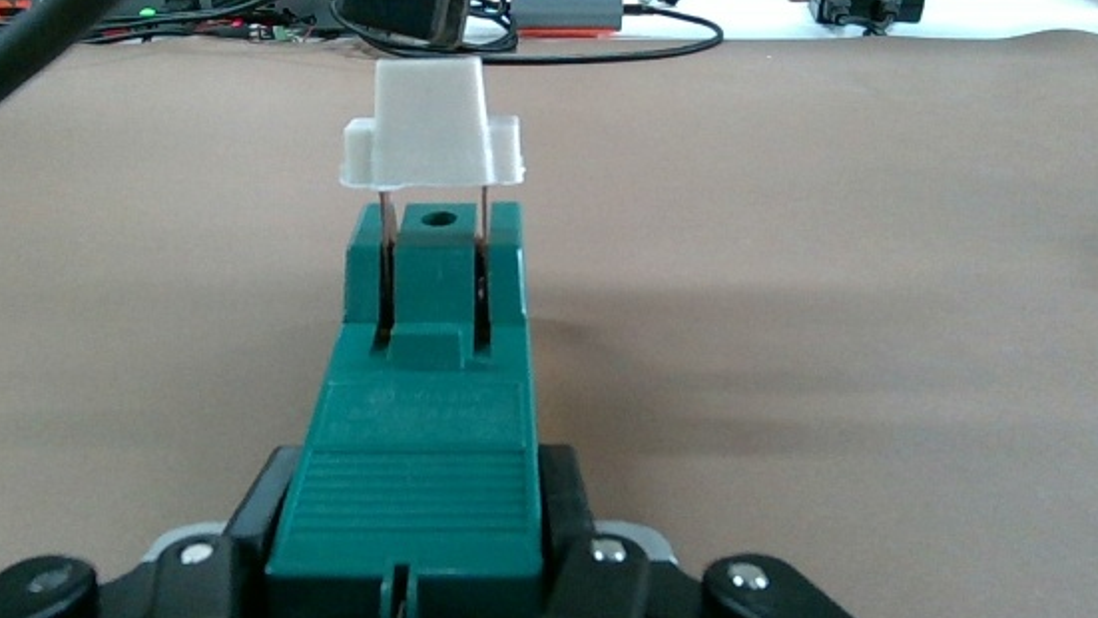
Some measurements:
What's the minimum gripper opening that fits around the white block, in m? approx. 0.037 meters
